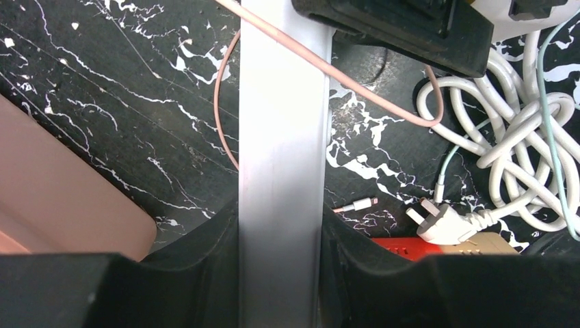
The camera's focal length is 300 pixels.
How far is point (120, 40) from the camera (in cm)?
20.6
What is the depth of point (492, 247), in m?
0.236
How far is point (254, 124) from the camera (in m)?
0.092
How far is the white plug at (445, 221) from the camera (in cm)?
23.8
